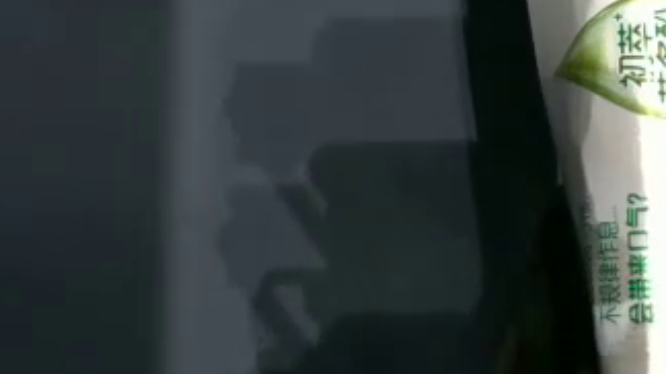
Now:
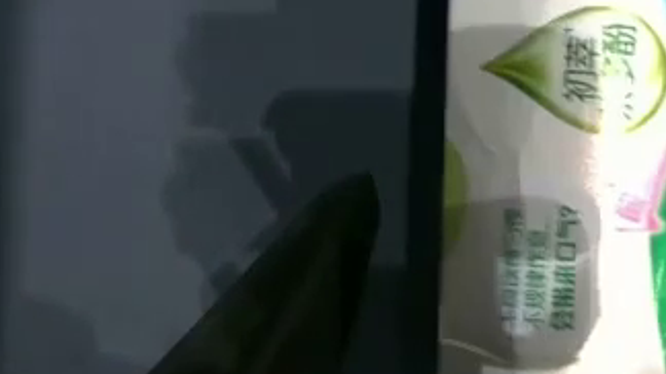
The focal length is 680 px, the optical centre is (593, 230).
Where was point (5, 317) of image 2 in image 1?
[161, 343]
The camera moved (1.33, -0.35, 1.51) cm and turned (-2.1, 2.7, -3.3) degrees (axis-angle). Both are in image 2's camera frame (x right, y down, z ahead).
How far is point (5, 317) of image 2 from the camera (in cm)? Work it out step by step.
Match in image 1: (161, 343)
Lens distortion: small
Corrected for the turn = (161, 343) rotated by (2.1, -2.7, 3.3) degrees = (112, 294)
Shift in x = 112 − 5 = 107 px
Pixels from centre = 112 − 593 = -481 px
Depth = (focal length × move right − pixels from centre × move ahead) ÷ shift = (680 × 1.33 − (-481) × 1.51) ÷ 107 = (904.4 − (-726.31)) ÷ 107 = 1630.71 ÷ 107 = 15.2 cm
